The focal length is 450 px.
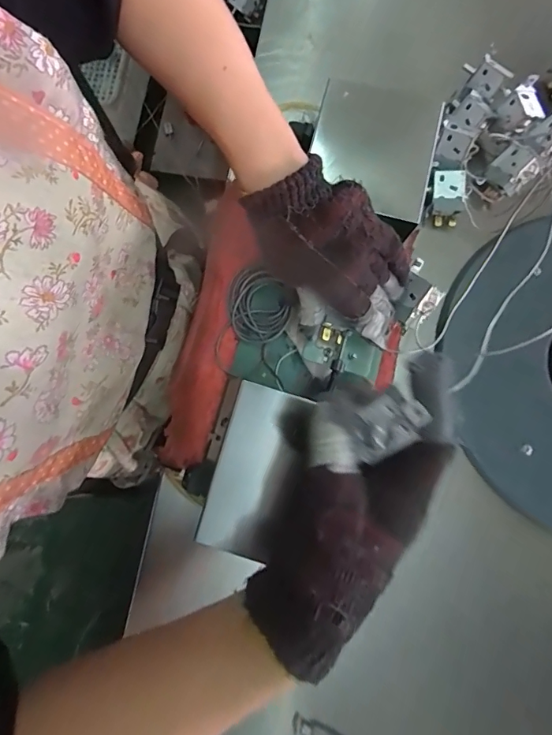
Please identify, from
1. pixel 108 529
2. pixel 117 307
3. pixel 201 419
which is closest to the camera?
pixel 117 307

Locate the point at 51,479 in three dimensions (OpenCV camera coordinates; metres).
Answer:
(-0.143, 0.065, 0.299)

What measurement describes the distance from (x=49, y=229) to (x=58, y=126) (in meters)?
0.055

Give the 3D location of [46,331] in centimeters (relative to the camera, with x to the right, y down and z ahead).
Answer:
(-11.8, -2.2, 22.6)

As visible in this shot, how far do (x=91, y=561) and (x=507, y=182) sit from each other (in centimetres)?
133.8

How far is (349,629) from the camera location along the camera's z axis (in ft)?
0.878

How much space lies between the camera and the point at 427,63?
0.579m

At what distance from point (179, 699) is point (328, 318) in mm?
265

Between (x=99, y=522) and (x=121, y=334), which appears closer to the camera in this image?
(x=121, y=334)

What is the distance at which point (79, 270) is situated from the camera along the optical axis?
9.23 inches

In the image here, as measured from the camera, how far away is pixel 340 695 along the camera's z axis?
47.2 centimetres

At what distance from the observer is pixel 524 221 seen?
46.3 centimetres

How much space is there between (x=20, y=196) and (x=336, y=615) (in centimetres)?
26.0

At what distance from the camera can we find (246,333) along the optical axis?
449 millimetres

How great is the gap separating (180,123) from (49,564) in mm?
1275

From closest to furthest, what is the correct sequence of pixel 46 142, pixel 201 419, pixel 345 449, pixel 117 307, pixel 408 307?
pixel 46 142
pixel 345 449
pixel 117 307
pixel 408 307
pixel 201 419

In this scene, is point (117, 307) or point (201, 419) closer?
point (117, 307)

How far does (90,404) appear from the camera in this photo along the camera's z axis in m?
0.281

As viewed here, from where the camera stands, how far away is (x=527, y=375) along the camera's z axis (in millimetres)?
486

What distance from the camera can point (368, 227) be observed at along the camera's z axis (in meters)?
0.331

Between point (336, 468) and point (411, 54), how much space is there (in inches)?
24.39

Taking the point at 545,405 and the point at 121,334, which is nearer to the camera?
the point at 121,334

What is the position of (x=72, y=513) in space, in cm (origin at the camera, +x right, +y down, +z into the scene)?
(-59.0, 39.1, 138.6)
